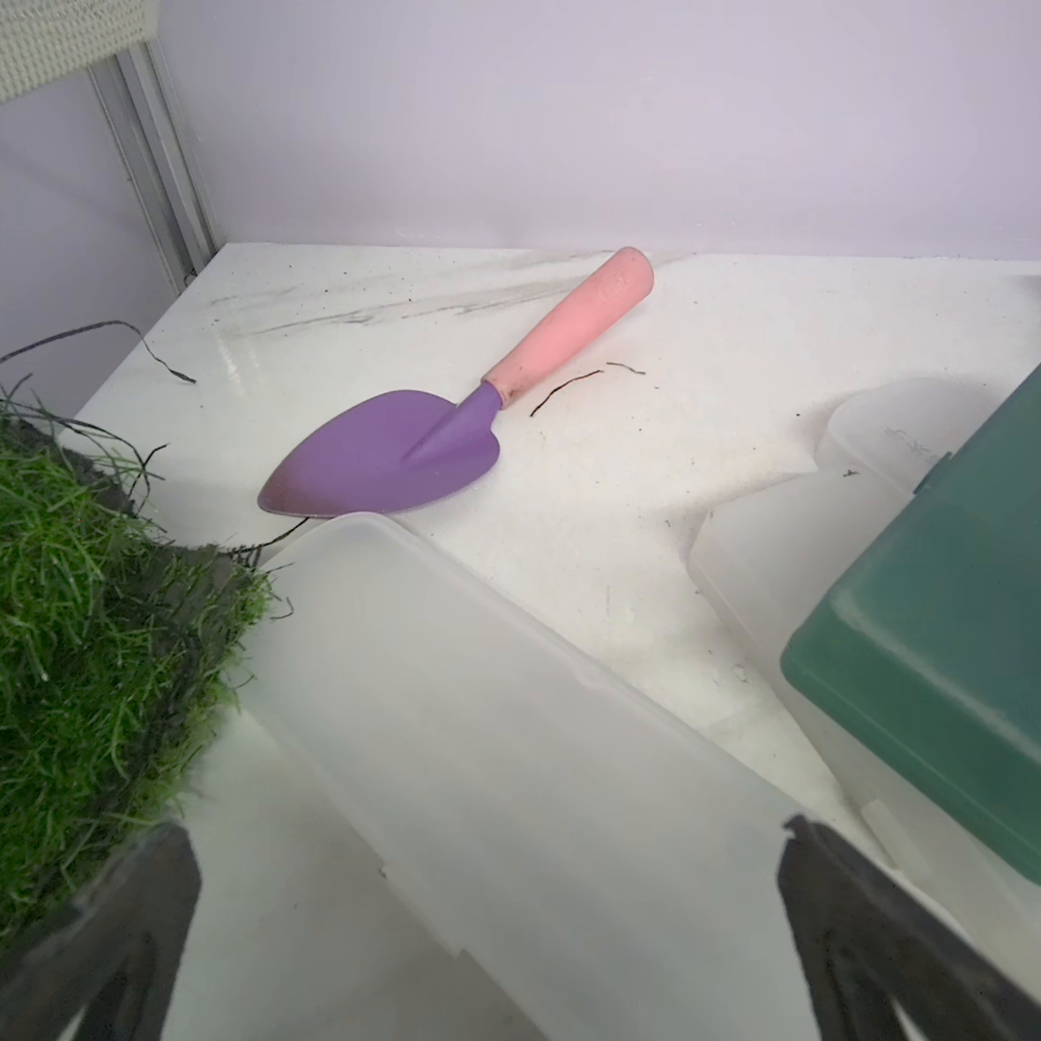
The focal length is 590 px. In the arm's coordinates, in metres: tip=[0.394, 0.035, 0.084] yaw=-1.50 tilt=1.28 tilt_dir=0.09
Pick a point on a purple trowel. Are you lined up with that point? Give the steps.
Purple trowel: at (409, 446)
Going straight down, the gripper lands at: (510, 963)
Gap right in the image ≈ -0.041 m
Gap up in the image ≈ 0.170 m
Image right, in the arm's axes = (cos(yaw), sin(yaw)) = (cos(-1.50), sin(-1.50)) = (0.071, -0.997)
Image up, in the arm's axes = (-sin(yaw), cos(yaw)) = (0.997, 0.071)
Move = gap right × image right + gap up × image up = -0.041 × (0.071, -0.997) + 0.170 × (0.997, 0.071) = (0.167, 0.053) m
Target = tip + move = (0.394, 0.035) + (0.167, 0.053) = (0.561, 0.088) m
Length of the move = √(0.167² + 0.053²) = 0.175 m
Lined up (within 0.02 m)? 0.175 ≥ 0.02, so no
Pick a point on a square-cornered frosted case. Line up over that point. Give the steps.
Square-cornered frosted case: at (1014, 648)
Going straight down, the gripper lands at: (510, 963)
Gap right in the image ≈ 0.119 m
Gap up in the image ≈ 0.046 m
Image right, in the arm's axes = (cos(yaw), sin(yaw)) = (cos(-1.50), sin(-1.50)) = (0.071, -0.997)
Image up, in the arm's axes = (-sin(yaw), cos(yaw)) = (0.997, 0.071)
Move = gap right × image right + gap up × image up = 0.119 × (0.071, -0.997) + 0.046 × (0.997, 0.071) = (0.054, -0.115) m
Target = tip + move = (0.394, 0.035) + (0.054, -0.115) = (0.448, -0.080) m
Length of the move = √(0.054² + (-0.115)²) = 0.127 m
Lined up before moving (within 0.02 m)? 0.127 ≥ 0.02, so no
